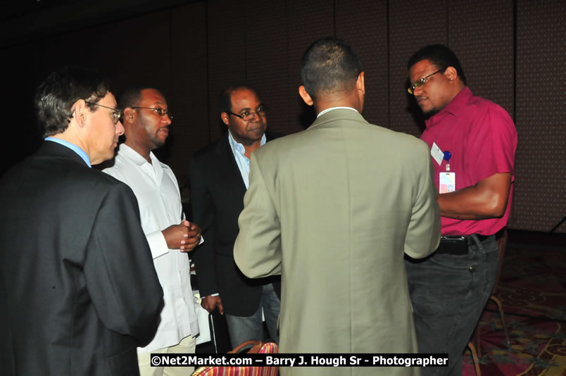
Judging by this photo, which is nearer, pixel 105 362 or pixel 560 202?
pixel 105 362

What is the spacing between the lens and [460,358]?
2184 mm

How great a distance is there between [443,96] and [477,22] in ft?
12.5

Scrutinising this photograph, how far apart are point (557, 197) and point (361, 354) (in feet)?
15.8

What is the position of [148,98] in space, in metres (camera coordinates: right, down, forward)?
(-0.74, -0.50, 2.43)

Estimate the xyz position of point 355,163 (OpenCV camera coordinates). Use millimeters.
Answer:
(222, -75, 1353)

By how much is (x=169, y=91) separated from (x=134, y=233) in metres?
7.22

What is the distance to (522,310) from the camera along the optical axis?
4.45m

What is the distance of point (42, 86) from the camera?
142cm

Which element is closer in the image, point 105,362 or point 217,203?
point 105,362

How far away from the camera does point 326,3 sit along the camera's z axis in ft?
20.7

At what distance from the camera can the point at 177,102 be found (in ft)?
26.2

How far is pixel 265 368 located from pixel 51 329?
0.65m

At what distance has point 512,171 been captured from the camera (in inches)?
75.4

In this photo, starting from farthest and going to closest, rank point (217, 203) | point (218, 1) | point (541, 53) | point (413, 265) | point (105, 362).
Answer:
point (218, 1) → point (541, 53) → point (217, 203) → point (413, 265) → point (105, 362)

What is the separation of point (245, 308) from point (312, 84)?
1.42 m

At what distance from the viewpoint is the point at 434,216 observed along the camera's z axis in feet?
4.90

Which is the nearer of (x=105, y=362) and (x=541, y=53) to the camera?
(x=105, y=362)

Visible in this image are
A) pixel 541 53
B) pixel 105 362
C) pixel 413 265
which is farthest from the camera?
pixel 541 53

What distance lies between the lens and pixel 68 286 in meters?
1.24

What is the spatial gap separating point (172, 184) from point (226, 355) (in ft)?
3.78

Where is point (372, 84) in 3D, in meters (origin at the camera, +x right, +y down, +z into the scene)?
(1.23, -1.43, 6.07)

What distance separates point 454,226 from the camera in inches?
79.1
